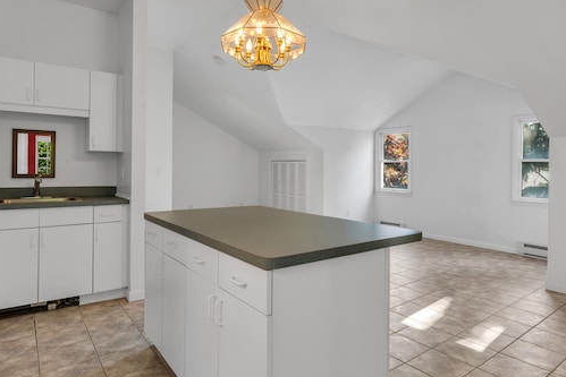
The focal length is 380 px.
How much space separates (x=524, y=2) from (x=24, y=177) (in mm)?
4628

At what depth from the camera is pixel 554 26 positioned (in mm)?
2754

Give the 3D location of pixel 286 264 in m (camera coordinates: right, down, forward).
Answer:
(0.02, 0.28, 1.42)

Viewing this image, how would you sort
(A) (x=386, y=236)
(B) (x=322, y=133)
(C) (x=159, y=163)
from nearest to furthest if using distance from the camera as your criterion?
(A) (x=386, y=236) < (C) (x=159, y=163) < (B) (x=322, y=133)

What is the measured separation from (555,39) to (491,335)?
7.84ft

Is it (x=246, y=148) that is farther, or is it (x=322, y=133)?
(x=246, y=148)

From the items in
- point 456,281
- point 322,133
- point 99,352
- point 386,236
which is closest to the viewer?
point 386,236

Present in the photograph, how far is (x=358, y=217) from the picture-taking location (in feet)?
24.4

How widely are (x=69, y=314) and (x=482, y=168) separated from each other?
577 cm

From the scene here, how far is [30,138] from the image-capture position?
12.5 ft

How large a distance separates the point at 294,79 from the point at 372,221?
3.67 metres

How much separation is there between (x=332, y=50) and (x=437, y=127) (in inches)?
106

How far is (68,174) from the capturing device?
401cm

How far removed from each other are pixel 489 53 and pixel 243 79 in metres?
3.48

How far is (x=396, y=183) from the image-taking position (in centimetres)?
741

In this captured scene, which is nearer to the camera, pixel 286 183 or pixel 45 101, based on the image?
pixel 45 101

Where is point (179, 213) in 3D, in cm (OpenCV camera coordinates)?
(-70, 17, 264)

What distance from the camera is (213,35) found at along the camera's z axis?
4.90m

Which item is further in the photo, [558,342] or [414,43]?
[414,43]

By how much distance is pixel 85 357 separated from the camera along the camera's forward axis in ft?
8.68

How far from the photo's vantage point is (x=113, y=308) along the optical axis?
140 inches

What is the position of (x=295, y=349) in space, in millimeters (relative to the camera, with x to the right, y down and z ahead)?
(52, 626, 1516)

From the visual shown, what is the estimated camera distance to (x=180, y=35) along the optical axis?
4.93 meters
